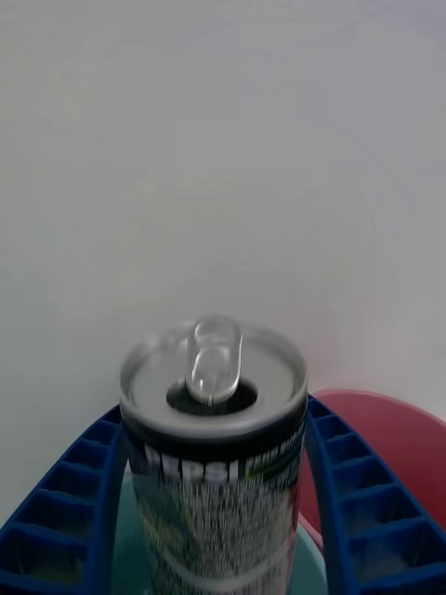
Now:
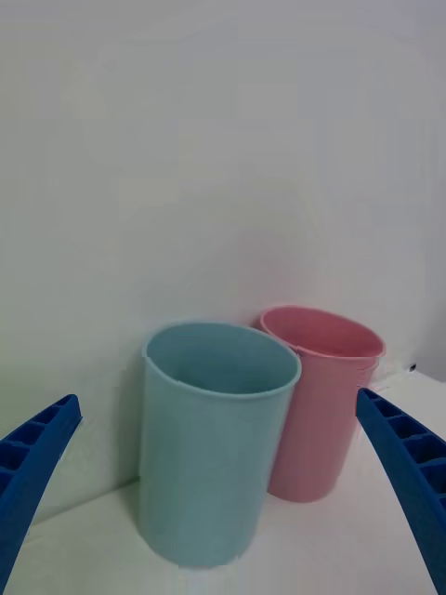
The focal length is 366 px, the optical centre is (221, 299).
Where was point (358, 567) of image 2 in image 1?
out of view
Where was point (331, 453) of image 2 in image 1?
out of view
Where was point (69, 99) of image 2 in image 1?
out of view
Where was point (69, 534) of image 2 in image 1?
out of view
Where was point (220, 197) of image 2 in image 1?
[164, 245]
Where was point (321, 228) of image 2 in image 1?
[385, 255]
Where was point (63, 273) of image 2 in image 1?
out of view
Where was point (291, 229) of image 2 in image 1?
[327, 271]
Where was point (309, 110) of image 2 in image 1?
[369, 16]
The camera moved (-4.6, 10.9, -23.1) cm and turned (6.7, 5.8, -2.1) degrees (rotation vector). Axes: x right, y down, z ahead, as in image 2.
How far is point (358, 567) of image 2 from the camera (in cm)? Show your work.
In image 1: out of view, so can't triangulate
Depth by eye: about 41.6 cm
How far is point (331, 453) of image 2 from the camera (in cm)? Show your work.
In image 1: out of view, so can't triangulate
Depth by eye: about 47.2 cm
